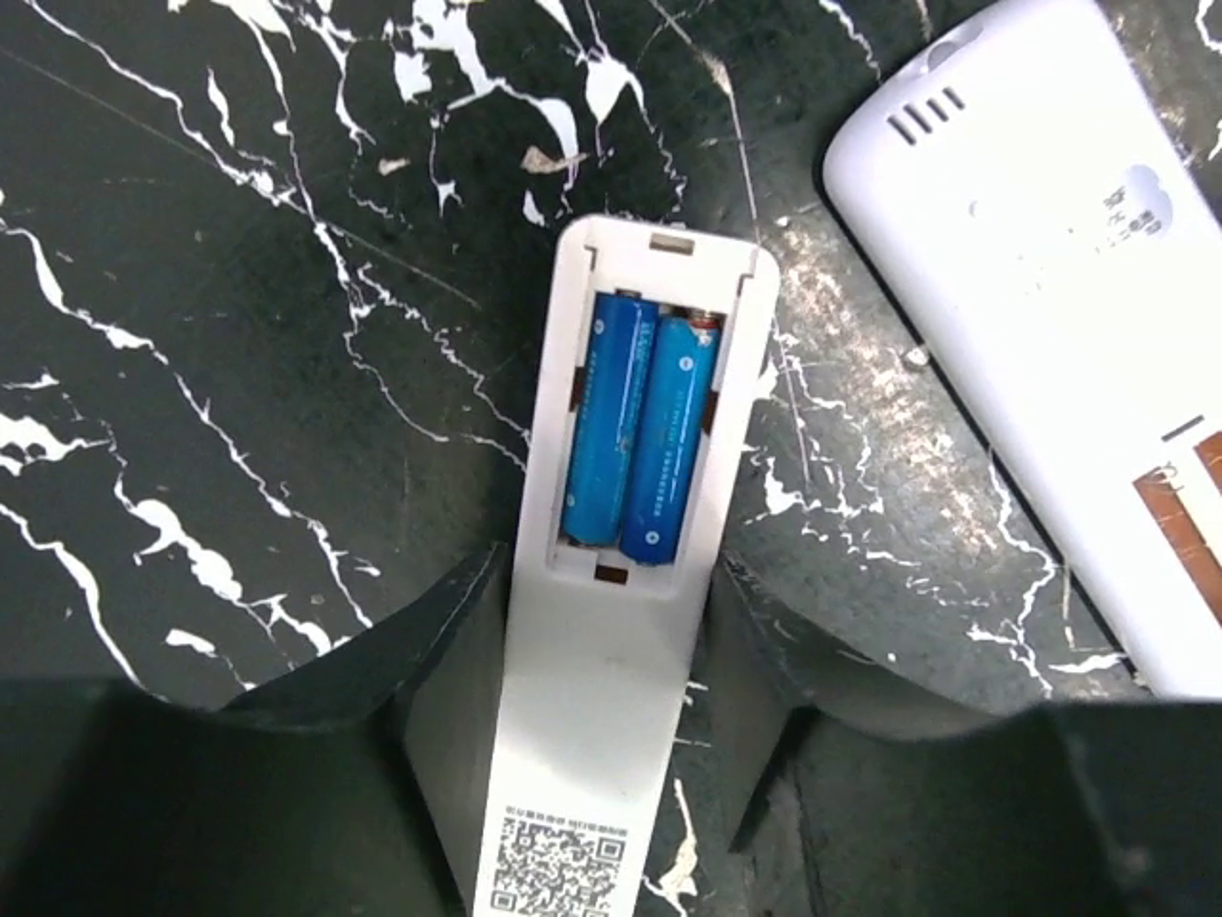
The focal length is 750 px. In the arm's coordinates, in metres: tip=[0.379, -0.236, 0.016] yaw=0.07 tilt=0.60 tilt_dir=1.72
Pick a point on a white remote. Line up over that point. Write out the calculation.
White remote: at (592, 726)
Where the gripper would land: (604, 562)
Error right in the image ≈ 0.000 m
Error up in the image ≈ -0.026 m
Image right, in the arm's axes = (cos(yaw), sin(yaw)) = (cos(0.07), sin(0.07)) = (0.998, 0.070)
Image up, in the arm's axes = (-sin(yaw), cos(yaw)) = (-0.070, 0.998)
Move = error right × image right + error up × image up = 0.000 × (0.998, 0.070) + (-0.026) × (-0.070, 0.998) = (0.002, -0.026) m
Target = tip + move = (0.379, -0.236) + (0.002, -0.026) = (0.381, -0.262) m
Length of the move = √(0.002² + (-0.026)²) = 0.026 m
Lined up already (within 0.02 m)? 0.026 ≥ 0.02, so no
